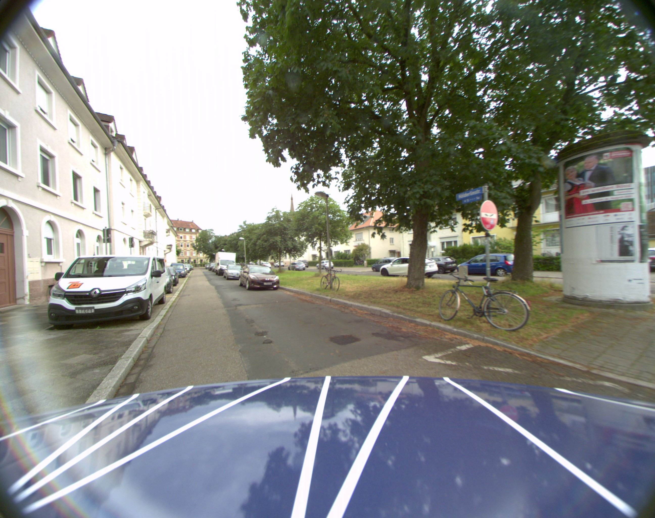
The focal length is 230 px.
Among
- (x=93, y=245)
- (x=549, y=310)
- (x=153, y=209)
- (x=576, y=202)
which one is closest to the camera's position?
(x=576, y=202)

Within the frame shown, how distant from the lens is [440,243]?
29.2 meters

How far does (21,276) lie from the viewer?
26.8 ft

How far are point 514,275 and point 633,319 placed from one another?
3974 mm

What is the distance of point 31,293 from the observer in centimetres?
858

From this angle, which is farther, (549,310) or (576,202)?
(549,310)

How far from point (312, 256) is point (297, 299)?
53.3 m

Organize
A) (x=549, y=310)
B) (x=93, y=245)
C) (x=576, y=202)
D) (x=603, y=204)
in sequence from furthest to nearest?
(x=93, y=245) → (x=549, y=310) → (x=576, y=202) → (x=603, y=204)

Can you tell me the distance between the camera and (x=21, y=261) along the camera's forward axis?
8.17 meters

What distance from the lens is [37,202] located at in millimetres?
9143

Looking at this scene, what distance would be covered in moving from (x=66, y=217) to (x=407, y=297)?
16089 mm

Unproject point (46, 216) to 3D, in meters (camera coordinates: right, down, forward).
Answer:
(-11.83, -1.88, 9.63)

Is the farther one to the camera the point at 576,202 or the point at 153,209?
the point at 153,209

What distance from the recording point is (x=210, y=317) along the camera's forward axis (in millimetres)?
7230

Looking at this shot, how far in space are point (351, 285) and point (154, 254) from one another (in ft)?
105

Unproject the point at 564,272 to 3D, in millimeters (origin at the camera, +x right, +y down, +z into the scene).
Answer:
(6229, 281, 6065)

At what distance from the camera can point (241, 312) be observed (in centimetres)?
764

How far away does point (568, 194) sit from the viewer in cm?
578

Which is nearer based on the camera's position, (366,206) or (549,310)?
(549,310)

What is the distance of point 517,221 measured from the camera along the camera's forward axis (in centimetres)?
868

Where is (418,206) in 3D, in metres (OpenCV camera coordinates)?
(2.57, -1.56, 6.58)

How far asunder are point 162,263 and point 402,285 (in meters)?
10.1

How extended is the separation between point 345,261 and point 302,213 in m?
24.4
